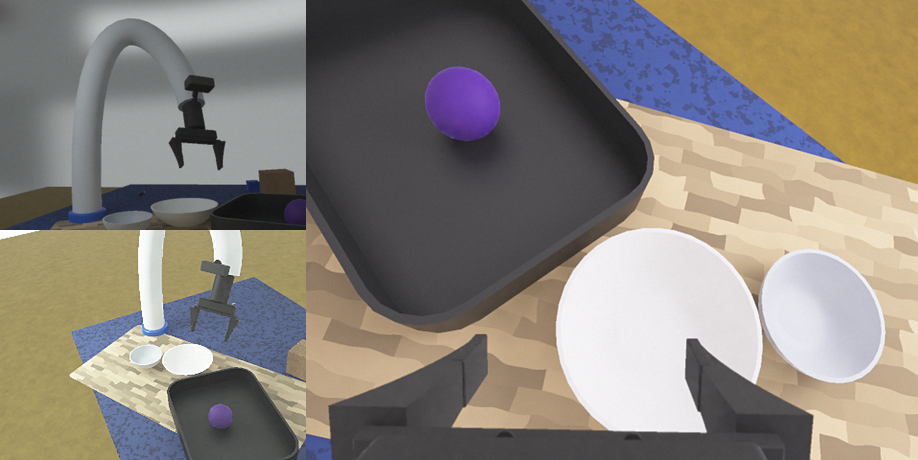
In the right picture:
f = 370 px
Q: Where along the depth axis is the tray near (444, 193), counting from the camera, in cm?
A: I'd say 30.4cm.
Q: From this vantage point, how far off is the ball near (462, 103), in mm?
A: I'd say 278mm.
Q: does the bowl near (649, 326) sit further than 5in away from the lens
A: yep
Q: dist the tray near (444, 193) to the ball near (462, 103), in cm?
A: Best guess: 7.3cm.
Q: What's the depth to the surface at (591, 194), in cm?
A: I'd say 32.3cm.
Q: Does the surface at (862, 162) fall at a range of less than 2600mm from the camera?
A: yep
